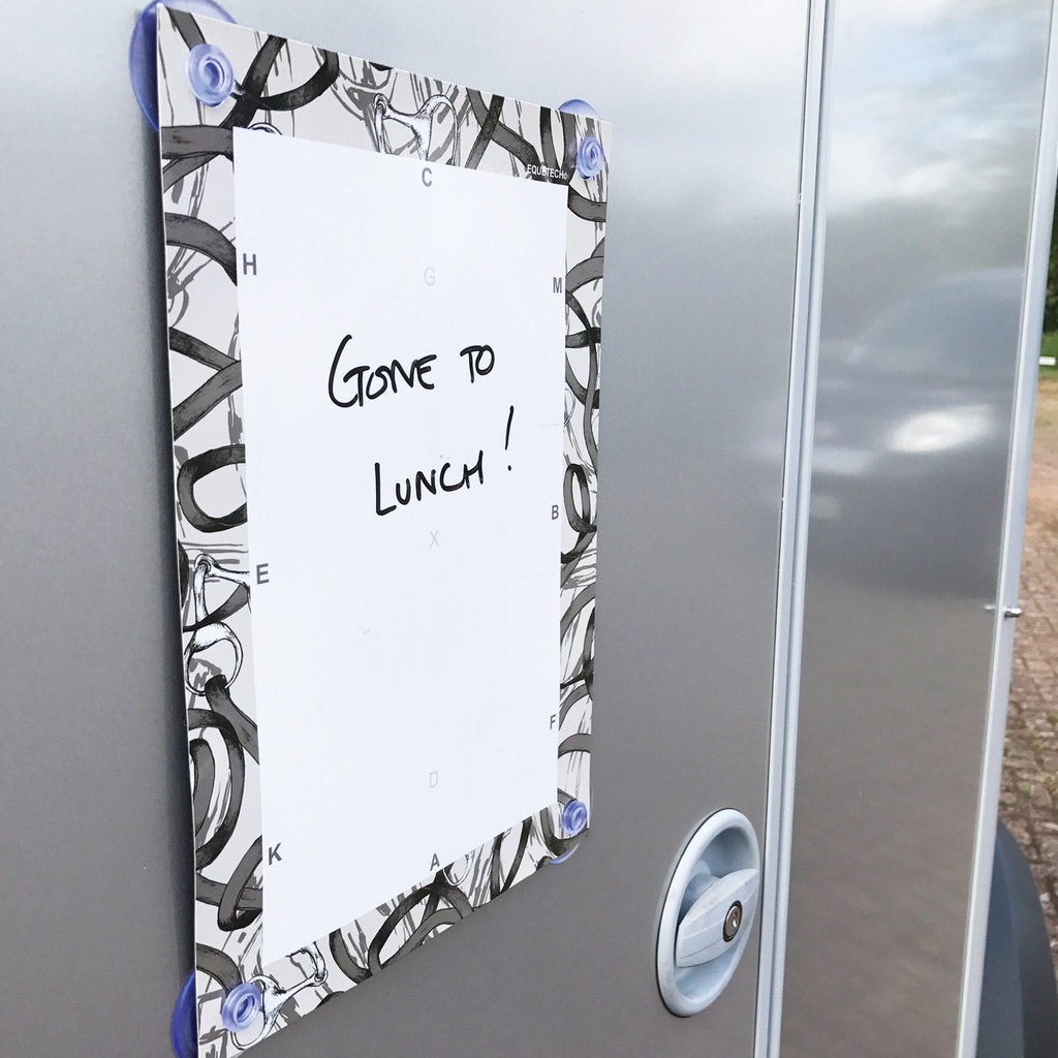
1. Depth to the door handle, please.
~34.8 inches
